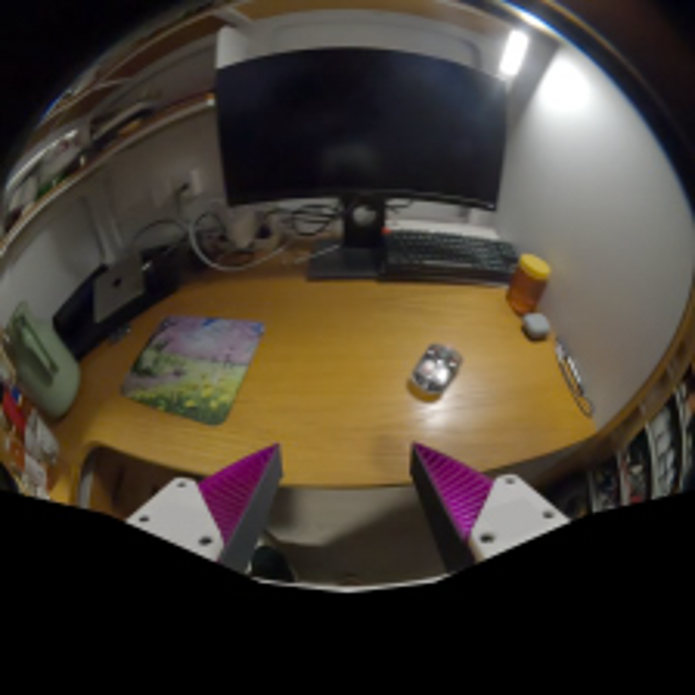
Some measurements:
i need the depth for the monitor near 358,125
(A) 35.6 cm (B) 54.2 cm (C) 23.4 cm
A
What's the distance to the wooden desk near 327,336 from the camera position?
(A) 13.1 cm (B) 24.7 cm (C) 46.7 cm
C
Need depth of the colourful mousepad near 197,364 from the camera.
(A) 75.6 cm (B) 42.0 cm
B
